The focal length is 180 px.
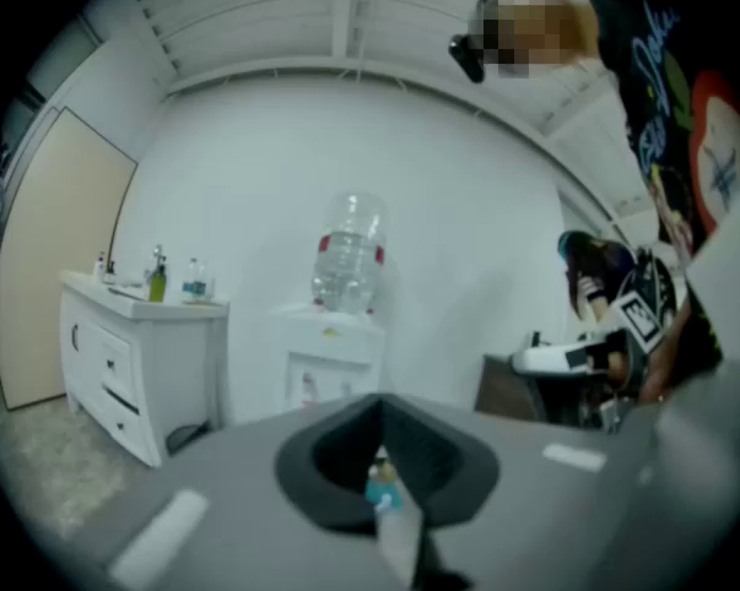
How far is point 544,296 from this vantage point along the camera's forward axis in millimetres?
993

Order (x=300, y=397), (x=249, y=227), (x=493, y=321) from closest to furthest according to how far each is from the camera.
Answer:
(x=300, y=397)
(x=249, y=227)
(x=493, y=321)

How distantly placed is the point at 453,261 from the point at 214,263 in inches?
47.52

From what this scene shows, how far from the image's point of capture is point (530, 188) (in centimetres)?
102.2

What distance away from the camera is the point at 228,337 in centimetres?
75.9

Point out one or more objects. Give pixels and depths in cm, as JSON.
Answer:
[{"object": "dispenser", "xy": [333, 358], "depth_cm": 49.7}]

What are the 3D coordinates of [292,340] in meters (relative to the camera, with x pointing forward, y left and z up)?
(0.491, 0.217, -0.124)

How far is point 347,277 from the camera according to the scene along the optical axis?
0.569 meters

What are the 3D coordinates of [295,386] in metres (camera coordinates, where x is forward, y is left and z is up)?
(0.507, 0.229, -0.276)

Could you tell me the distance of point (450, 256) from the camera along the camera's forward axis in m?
0.908

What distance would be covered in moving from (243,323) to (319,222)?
23.16 inches

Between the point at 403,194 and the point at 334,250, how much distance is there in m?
0.575

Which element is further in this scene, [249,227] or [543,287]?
[543,287]

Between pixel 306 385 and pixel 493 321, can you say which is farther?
pixel 493 321

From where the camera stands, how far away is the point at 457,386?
0.878m

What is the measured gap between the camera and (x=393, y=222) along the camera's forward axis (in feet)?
2.881

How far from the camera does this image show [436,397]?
0.860m

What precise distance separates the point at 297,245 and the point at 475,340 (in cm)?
102.7
